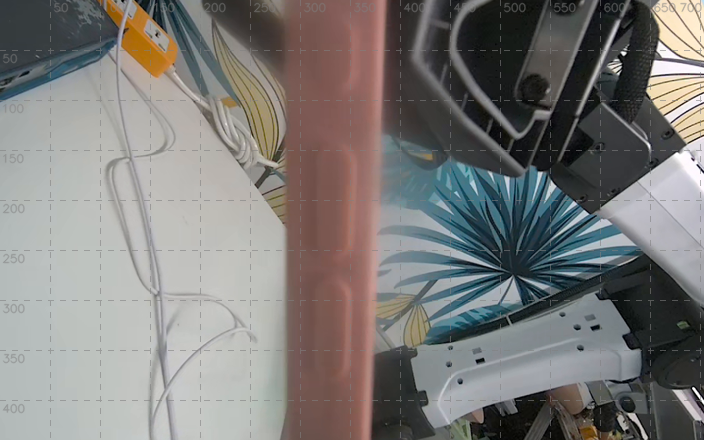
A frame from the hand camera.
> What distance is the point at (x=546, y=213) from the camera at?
About 70.2 centimeters
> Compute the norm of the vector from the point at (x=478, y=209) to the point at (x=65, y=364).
About 59.2 centimeters
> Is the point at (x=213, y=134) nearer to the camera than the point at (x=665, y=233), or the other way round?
The point at (x=665, y=233)
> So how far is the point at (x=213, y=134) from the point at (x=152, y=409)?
About 37.4 centimeters
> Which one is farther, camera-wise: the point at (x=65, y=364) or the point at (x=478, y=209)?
The point at (x=478, y=209)
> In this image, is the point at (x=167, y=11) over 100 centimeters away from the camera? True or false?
False
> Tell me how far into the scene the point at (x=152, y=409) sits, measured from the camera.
About 32.7 centimeters
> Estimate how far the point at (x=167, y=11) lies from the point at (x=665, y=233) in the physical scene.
About 61.8 centimeters
